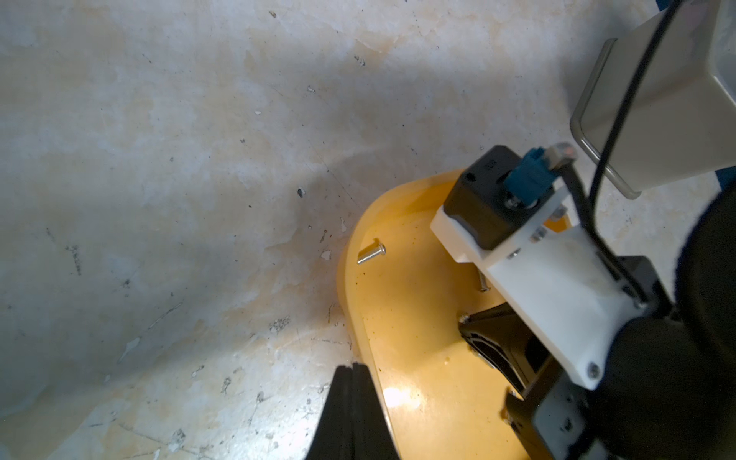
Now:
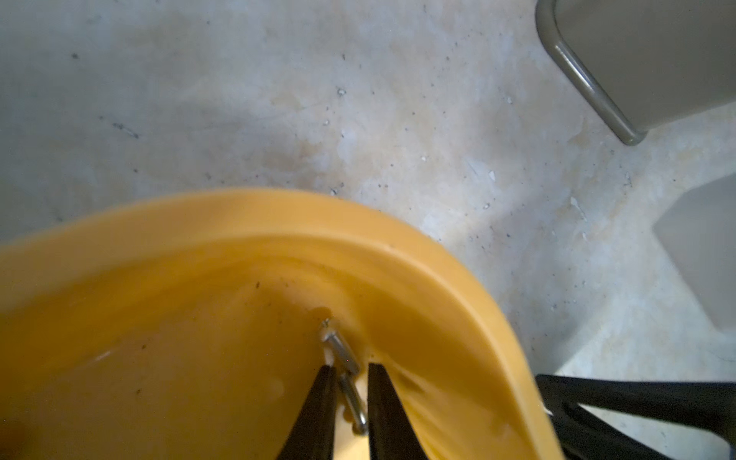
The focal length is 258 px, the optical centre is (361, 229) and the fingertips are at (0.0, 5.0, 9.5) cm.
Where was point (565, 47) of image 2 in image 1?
[586, 141]
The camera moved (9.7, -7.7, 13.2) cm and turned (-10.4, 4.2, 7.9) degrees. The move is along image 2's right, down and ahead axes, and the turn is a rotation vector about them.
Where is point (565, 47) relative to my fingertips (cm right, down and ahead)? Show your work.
Same point in image 1: (586, 141)
Lens distortion: small, but non-square pixels can throw off triangulation
Depth by eye ~ 15.4 cm
Right of the camera ~ 12.2 cm
Down from the camera ~ -10.2 cm
Offset = (right, down, depth) - fingertips = (12.2, -10.2, 15.4) - (0.0, 5.0, 9.5) = (12.2, -15.2, 5.9) cm
Between the fingers? no
